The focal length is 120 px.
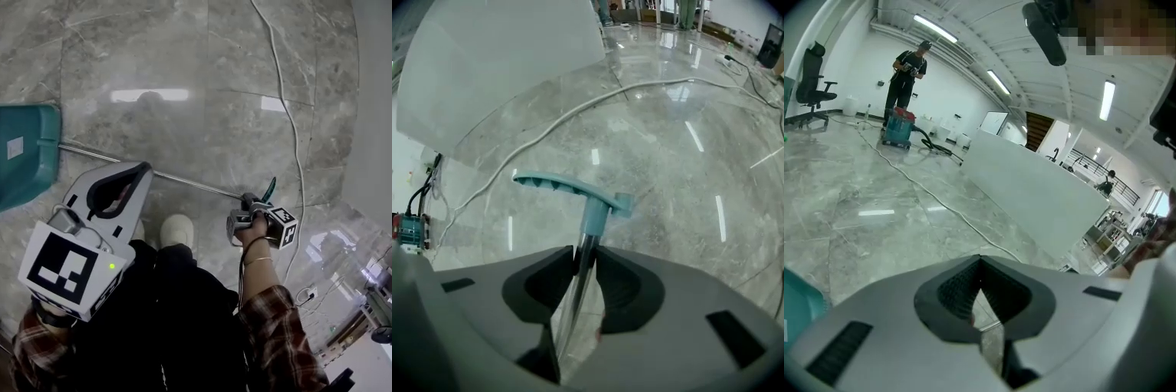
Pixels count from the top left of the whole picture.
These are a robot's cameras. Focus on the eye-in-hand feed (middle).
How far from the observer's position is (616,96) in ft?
0.739

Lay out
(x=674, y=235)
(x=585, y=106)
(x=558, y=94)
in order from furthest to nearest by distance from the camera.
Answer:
(x=558, y=94)
(x=585, y=106)
(x=674, y=235)

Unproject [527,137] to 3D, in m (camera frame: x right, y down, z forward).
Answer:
(-0.162, -0.154, 0.267)

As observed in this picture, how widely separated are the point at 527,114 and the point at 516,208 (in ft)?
0.991

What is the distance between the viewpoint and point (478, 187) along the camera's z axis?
0.288 metres

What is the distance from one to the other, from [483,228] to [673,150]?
47.2cm

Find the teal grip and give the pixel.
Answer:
(567, 187)

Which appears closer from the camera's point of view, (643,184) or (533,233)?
(643,184)

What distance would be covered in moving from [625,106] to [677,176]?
18.4cm

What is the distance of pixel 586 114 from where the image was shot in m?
0.232

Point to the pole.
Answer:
(576,291)

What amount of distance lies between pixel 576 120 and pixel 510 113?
336 millimetres

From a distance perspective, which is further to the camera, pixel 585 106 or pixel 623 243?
pixel 585 106

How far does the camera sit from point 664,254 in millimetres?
142

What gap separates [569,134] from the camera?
0.753 ft

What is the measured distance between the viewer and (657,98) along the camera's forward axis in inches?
7.71

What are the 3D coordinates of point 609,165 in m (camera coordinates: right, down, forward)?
(0.036, -0.051, 0.192)

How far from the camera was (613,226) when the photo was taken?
0.170 metres

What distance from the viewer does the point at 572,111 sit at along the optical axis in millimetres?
234
